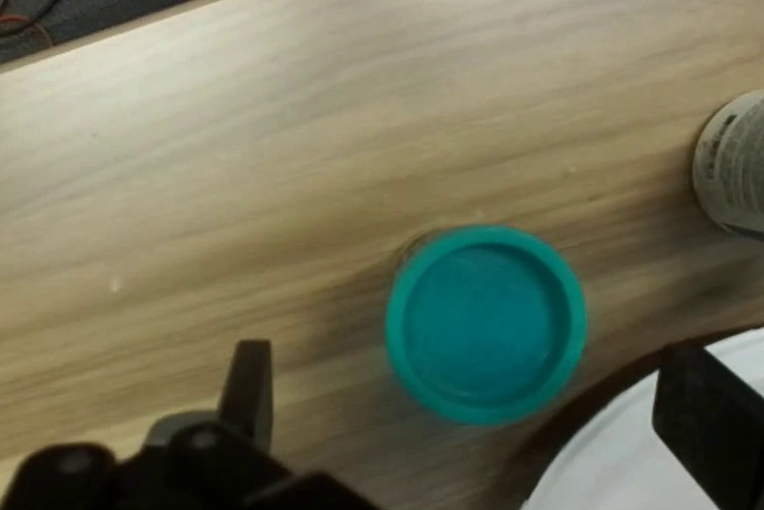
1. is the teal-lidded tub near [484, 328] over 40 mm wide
yes
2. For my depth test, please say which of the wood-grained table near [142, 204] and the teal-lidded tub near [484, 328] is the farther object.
the wood-grained table
